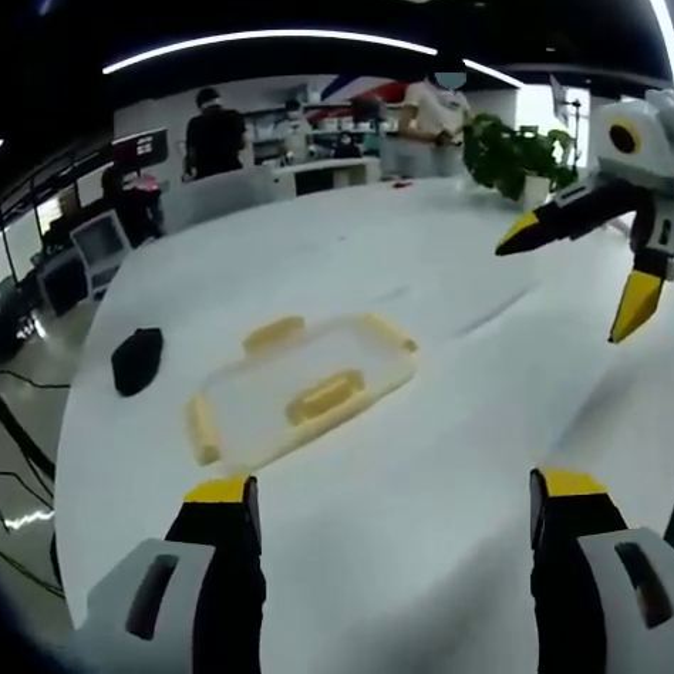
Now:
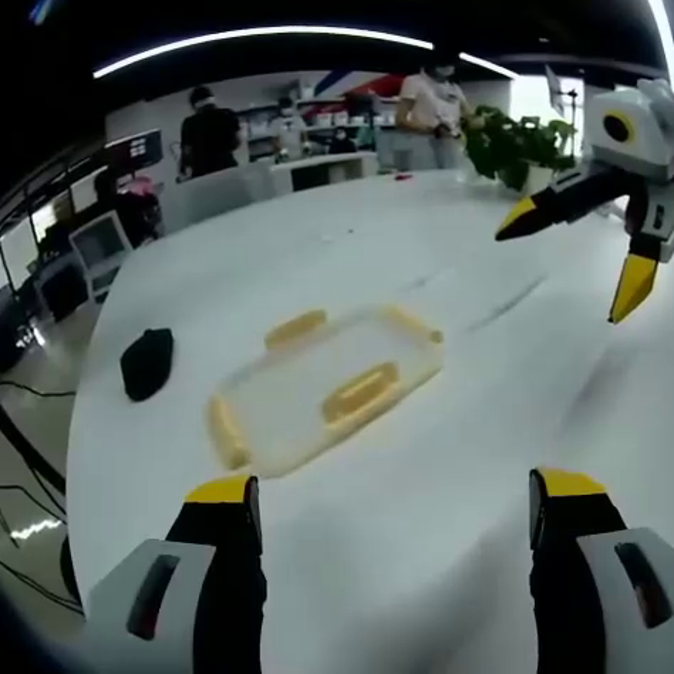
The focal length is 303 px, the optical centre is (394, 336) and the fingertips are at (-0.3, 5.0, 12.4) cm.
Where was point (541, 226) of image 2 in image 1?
[543, 242]
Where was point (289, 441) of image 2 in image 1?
[256, 441]
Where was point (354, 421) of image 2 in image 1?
[319, 425]
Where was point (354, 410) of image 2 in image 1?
[319, 414]
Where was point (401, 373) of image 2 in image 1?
[367, 380]
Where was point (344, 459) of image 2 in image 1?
[312, 461]
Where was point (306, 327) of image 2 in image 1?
[284, 332]
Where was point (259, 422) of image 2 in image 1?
[231, 422]
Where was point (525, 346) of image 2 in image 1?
[505, 358]
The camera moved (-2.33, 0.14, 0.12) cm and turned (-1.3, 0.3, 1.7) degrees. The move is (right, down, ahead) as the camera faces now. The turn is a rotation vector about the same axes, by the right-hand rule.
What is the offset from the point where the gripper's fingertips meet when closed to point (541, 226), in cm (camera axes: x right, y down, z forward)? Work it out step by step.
Same point in image 1: (543, 242)
Lens distortion: too large to triangulate
Depth ≈ 22.9 cm
Right of the camera ≈ 12.8 cm
Down from the camera ≈ -9.6 cm
From the fingertips = (right, down, depth) - fingertips = (12.8, -9.6, 22.9) - (-0.3, 5.0, 12.4) = (13.1, -14.6, 10.5) cm
Between the fingers? no
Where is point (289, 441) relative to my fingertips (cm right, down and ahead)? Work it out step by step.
Same point in image 1: (256, 441)
Lens distortion: too large to triangulate
Depth ≈ 19.1 cm
Right of the camera ≈ -7.3 cm
Down from the camera ≈ 7.2 cm
From the fingertips = (right, down, depth) - fingertips = (-7.3, 7.2, 19.1) - (-0.3, 5.0, 12.4) = (-7.0, 2.2, 6.7) cm
Between the fingers? no
